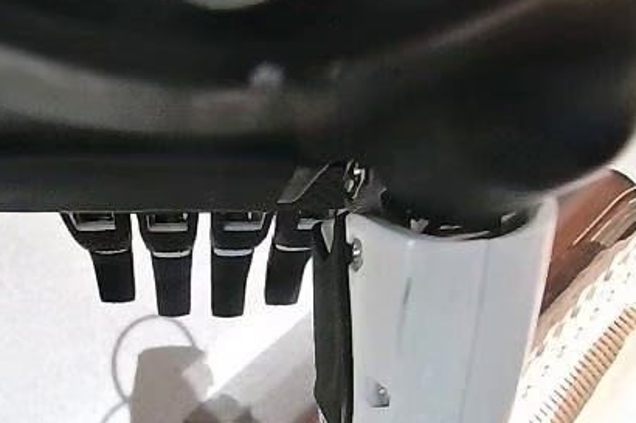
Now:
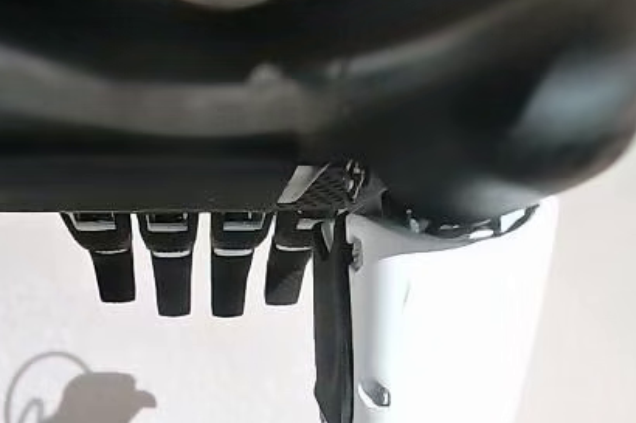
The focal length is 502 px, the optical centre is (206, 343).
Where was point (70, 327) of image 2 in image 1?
[0, 273]
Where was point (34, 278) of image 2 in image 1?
out of view
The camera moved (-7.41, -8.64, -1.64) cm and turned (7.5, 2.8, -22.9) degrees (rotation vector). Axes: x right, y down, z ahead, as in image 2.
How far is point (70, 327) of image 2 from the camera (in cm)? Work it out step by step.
Match in image 1: (0, 273)
Lens distortion: small
Corrected for the turn = (0, 273) rotated by (-7.5, -2.8, 22.9) degrees = (7, 258)
Parallax in y = 258 − 327 = -69 px
Pixels from centre = 258 − 343 = -85 px
Depth = (focal length × move down − pixels from centre × move ahead) ÷ parallax = (502 × (-8.64) − (-85) × (-1.64)) ÷ (-69) = (-4337.28 − 139.4) ÷ (-69) = -4476.68 ÷ (-69) = 64.9 cm
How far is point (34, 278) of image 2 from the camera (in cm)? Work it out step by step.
Match in image 1: out of view, so can't triangulate
Depth by eye ≈ 65.0 cm
